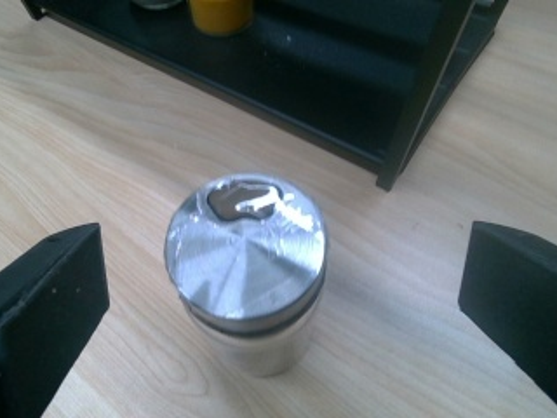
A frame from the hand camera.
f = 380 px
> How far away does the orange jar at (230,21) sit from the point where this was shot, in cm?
That's 33.8 centimeters.
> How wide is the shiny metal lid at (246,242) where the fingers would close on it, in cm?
I'd say 5.2 centimeters.
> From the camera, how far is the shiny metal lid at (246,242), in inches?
I'd say 4.9 inches.
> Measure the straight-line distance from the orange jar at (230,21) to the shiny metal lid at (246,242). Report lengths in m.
Just about 0.280 meters.
